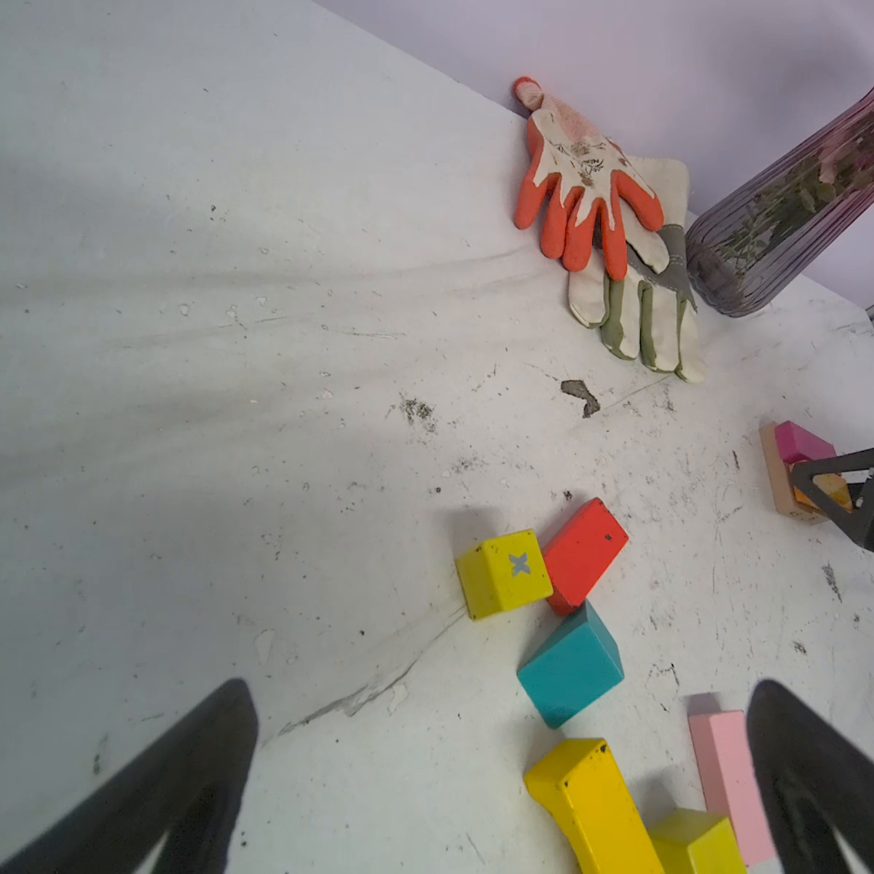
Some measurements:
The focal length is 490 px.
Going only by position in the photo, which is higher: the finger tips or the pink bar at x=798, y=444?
the pink bar at x=798, y=444
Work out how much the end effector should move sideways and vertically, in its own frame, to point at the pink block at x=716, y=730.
11.2 cm to the right / 15.9 cm down
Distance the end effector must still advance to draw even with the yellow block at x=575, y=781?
approximately 5.3 cm
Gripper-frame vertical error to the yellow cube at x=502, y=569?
5.9 cm down
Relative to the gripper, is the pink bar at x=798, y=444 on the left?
no
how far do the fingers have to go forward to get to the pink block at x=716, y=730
approximately 10.2 cm
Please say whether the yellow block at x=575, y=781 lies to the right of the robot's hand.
yes
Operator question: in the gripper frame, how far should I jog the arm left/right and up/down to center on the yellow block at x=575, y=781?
2.8 cm to the right / 11.4 cm down
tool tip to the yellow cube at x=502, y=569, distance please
approximately 12.1 cm
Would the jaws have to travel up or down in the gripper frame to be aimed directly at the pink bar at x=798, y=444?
down
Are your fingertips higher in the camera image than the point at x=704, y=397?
no
